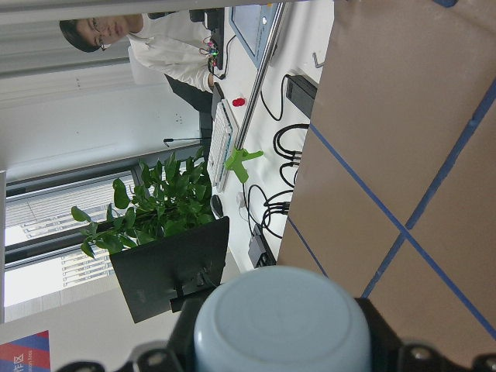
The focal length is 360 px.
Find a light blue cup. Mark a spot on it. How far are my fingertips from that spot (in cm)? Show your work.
Where the fingertips would meet: pixel (276, 315), depth ≈ 16.0 cm
Light blue cup: pixel (277, 318), depth ≈ 11.9 cm
Forward = object depth - fingertip depth = 11.9 - 16.0 = -4.1 cm
Right of the fingertips ≈ -0.2 cm
Down from the fingertips ≈ -1.4 cm
Straight-line distance = sqrt(forward^2 + right^2 + down^2) = sqrt((-4.1)^2 + (-0.2)^2 + (-1.4)^2) = 4.3 cm
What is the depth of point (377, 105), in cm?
44.8
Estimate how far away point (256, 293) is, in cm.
13.0
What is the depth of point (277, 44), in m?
0.79
